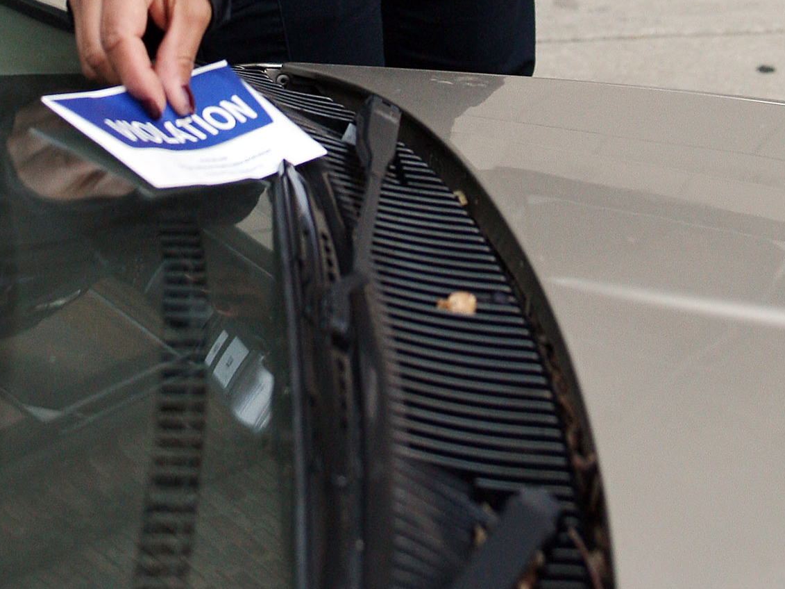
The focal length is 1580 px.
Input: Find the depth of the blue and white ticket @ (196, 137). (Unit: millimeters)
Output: 952 mm
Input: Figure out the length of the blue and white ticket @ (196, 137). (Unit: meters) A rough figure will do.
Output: 0.17 m
